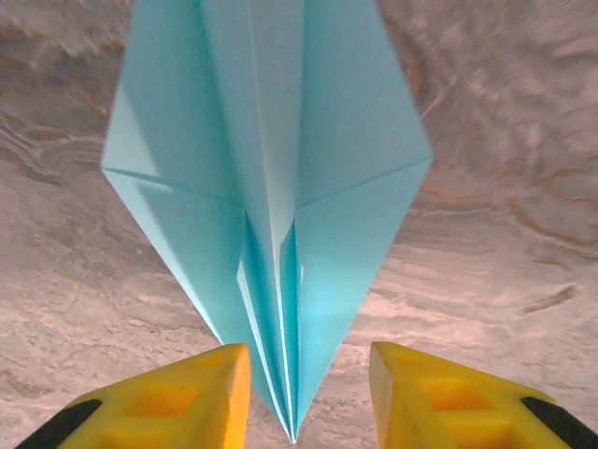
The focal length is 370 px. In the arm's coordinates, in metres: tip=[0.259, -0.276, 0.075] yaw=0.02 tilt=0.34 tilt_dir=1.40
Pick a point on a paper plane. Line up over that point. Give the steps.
Paper plane: at (271, 168)
Where the gripper would land: (301, 311)
Gap right in the picture ≈ -0.009 m
Gap up in the picture ≈ 0.049 m
Picture right, in the arm's axes = (cos(yaw), sin(yaw)) = (cos(0.02), sin(0.02)) = (1.000, 0.020)
Picture up, in the arm's axes = (-sin(yaw), cos(yaw)) = (-0.020, 1.000)
Move = gap right · picture right + gap up · picture up = -0.009 · (1.000, 0.020) + 0.049 · (-0.020, 1.000) = (-0.010, 0.049) m
New position = tip + move = (0.259, -0.276) + (-0.010, 0.049) = (0.249, -0.227) m
Distance to move = √((-0.010)² + 0.049²) = 0.050 m
Lined up before the move (within 0.02 m)? 0.050 ≥ 0.02, so no
